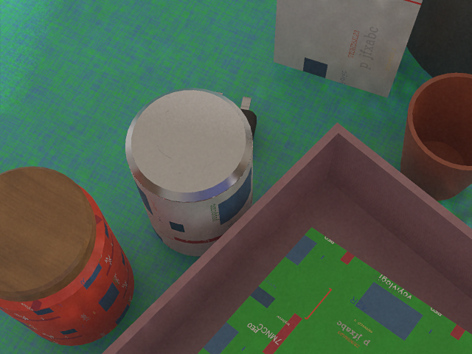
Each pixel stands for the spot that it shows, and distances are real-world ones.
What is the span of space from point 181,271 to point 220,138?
124mm

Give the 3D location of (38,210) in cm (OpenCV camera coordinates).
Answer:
(-10.3, 1.8, 35.2)

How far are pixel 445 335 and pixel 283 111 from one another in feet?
0.71

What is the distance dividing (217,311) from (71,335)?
0.319ft

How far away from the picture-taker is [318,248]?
40.7 cm

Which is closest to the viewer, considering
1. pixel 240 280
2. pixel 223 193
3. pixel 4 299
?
pixel 4 299

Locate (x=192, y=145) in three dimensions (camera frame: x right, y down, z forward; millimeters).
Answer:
(-25, -18, 385)

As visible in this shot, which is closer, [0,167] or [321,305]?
[321,305]

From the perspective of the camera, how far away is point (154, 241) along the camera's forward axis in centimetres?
47.8

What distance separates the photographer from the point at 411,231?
1.474ft

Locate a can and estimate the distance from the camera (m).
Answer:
[192, 166], 0.380 m

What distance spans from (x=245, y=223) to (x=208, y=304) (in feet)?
0.27

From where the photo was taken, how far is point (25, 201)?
354 millimetres

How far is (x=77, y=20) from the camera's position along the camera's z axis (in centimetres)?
55.8

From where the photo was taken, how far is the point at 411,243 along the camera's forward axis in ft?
1.52

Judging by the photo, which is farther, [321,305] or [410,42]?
[410,42]

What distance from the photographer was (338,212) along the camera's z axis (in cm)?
48.1

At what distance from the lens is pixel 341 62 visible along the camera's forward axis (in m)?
0.50
